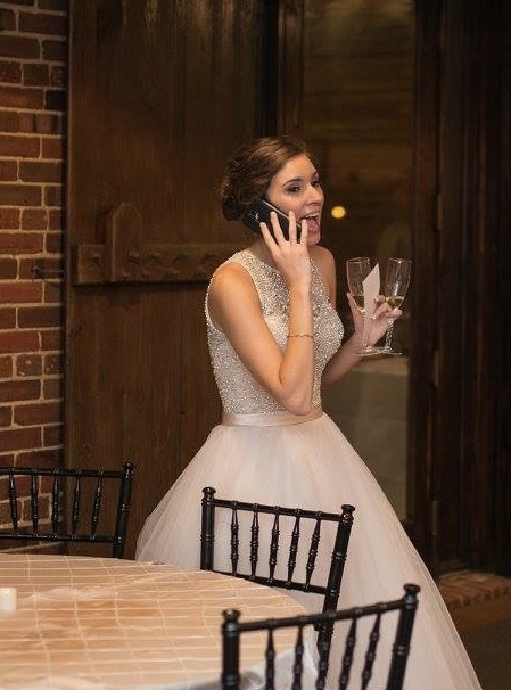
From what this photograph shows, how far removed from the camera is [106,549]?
4.52m

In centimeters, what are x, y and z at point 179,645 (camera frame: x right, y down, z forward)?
(-13, 50, 241)

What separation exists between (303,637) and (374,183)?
11.0 feet

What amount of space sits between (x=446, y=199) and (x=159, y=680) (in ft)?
12.3

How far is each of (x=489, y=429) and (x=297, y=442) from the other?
7.87 feet

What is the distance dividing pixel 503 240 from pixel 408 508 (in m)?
1.15

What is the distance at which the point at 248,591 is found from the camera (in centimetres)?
279

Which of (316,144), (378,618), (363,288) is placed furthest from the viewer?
(316,144)

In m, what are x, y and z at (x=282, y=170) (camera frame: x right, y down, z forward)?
(0.07, -0.44, 3.63)

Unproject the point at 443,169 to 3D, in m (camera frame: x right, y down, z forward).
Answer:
(0.74, -0.69, 5.65)

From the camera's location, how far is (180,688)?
221 cm

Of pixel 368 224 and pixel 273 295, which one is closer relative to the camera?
pixel 273 295

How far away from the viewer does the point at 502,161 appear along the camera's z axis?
5789 millimetres

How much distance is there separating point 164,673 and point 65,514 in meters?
2.12

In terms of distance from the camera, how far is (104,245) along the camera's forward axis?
437 centimetres

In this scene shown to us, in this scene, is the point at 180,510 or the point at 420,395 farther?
the point at 420,395

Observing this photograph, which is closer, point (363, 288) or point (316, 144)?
point (363, 288)

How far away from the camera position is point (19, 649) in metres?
2.36

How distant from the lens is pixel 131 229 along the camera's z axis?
443cm

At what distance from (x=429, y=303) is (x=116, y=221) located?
5.66ft

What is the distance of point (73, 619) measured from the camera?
8.39 ft

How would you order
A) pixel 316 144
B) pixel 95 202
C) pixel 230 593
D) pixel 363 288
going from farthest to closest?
1. pixel 316 144
2. pixel 95 202
3. pixel 363 288
4. pixel 230 593

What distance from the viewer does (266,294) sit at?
3.68 metres
